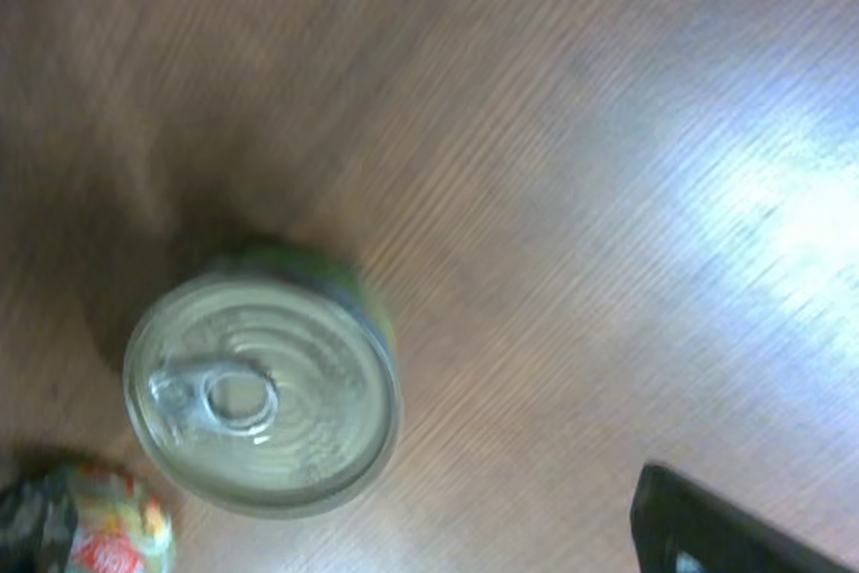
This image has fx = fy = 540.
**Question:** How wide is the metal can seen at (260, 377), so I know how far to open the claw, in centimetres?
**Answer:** 7.4 centimetres or so.

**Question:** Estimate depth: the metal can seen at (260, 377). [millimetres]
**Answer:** Close to 143 millimetres.

